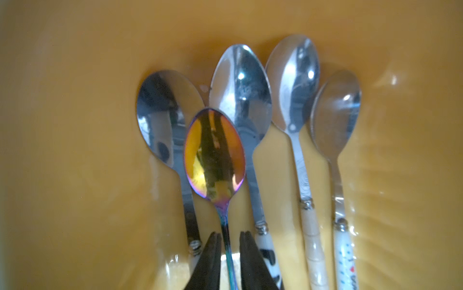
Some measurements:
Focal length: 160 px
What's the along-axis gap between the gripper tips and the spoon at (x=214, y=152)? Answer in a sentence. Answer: The fingertips would come level with the spoon at (x=214, y=152) after a forward move of 1.1 cm.
